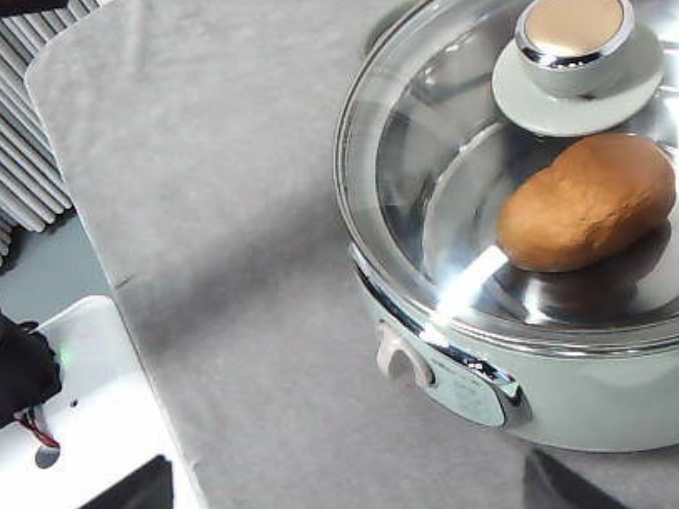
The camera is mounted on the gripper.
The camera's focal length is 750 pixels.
> Turning the image 90 degrees counterclockwise, in which half would the potato land, bottom or top?
top
> Should a person facing the camera turn right to look at the potato?
no
